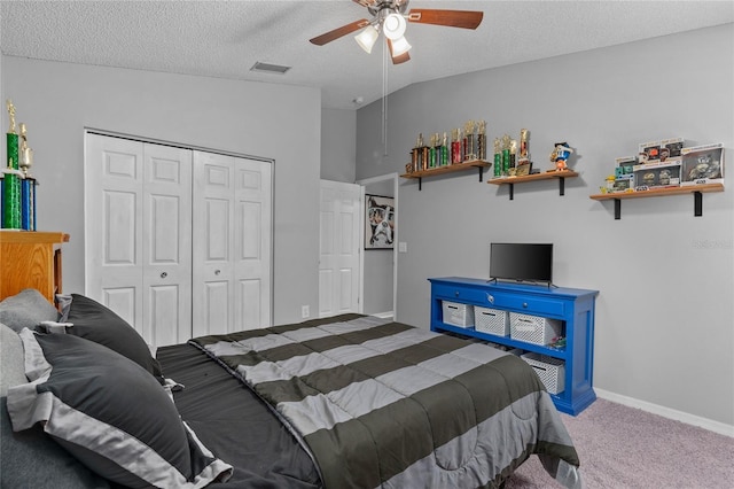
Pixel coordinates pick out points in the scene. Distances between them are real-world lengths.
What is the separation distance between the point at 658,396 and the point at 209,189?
4.05 meters

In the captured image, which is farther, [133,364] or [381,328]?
[381,328]

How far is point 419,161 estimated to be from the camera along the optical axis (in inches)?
169

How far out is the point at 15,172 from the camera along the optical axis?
5.69 feet

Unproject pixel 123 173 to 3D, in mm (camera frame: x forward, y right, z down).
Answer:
(3232, -2035, -589)

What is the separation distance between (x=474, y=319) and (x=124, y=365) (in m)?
3.12

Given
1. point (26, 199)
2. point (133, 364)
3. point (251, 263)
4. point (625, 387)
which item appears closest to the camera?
point (133, 364)

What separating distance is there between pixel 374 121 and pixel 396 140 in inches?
21.4

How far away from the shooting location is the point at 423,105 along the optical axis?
4.42 m

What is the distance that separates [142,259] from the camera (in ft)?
10.9

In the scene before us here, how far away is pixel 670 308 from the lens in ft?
9.06

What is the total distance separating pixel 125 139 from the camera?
127 inches

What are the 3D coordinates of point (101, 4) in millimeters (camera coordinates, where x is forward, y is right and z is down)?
(2328, -1597, -1445)

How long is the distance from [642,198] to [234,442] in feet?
10.2

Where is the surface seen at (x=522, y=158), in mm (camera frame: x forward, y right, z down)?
(3430, 1377, -757)

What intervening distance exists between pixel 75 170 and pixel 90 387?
281 cm

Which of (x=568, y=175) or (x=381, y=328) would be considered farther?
(x=568, y=175)

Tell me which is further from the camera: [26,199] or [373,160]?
[373,160]

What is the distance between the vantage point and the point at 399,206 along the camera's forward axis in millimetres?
4738

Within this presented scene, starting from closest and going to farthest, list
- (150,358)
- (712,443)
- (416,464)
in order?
1. (416,464)
2. (150,358)
3. (712,443)

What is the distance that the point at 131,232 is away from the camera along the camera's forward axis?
3.27 m

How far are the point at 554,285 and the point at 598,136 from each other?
4.13 feet

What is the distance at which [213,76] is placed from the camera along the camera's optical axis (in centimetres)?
357
